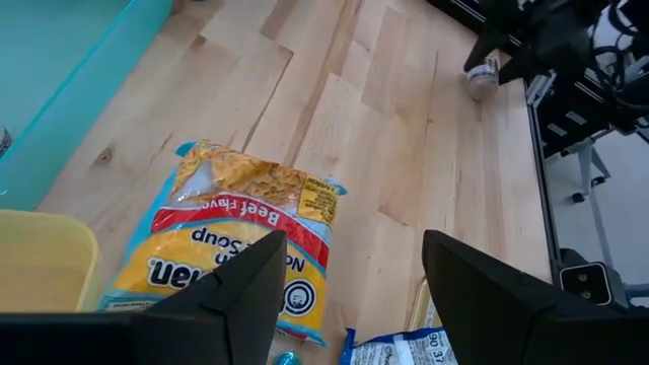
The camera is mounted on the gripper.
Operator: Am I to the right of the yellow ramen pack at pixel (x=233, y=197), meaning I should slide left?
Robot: yes
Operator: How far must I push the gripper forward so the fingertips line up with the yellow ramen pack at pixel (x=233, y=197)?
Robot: 9 cm
